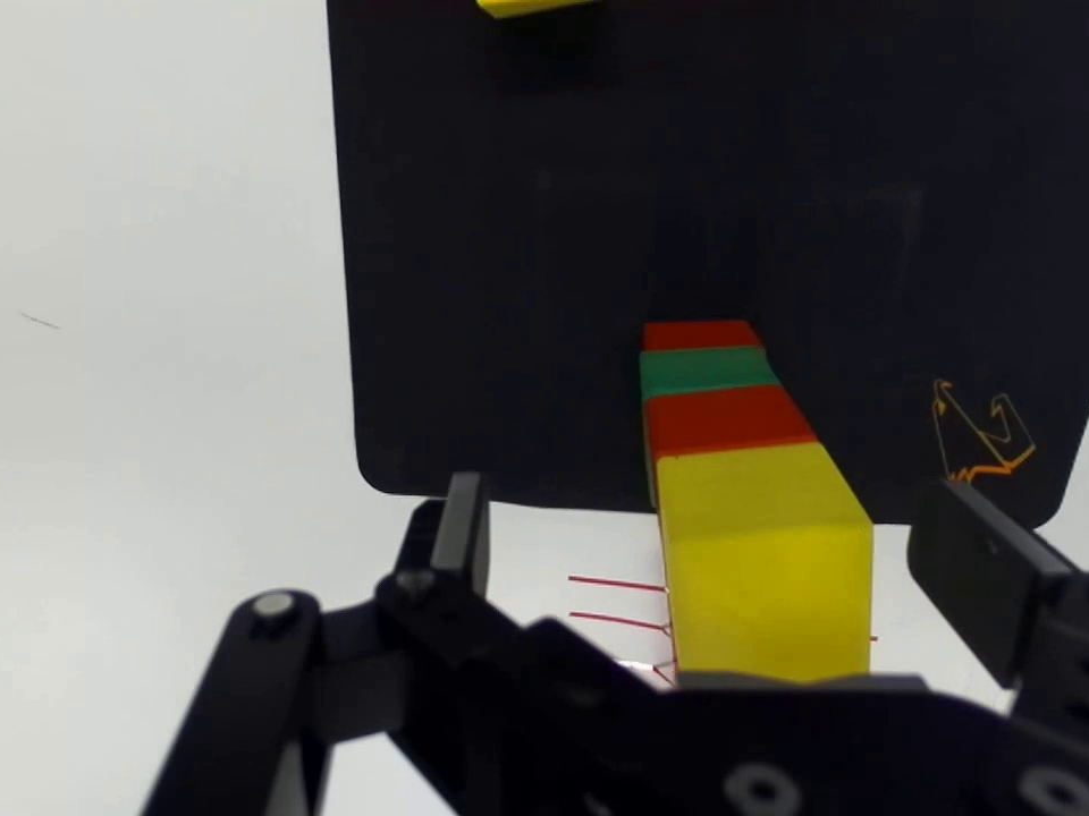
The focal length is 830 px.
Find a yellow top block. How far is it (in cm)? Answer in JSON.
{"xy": [773, 601], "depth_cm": 20.4}
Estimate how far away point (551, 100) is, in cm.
36.3
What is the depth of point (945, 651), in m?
0.459
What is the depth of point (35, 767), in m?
0.535
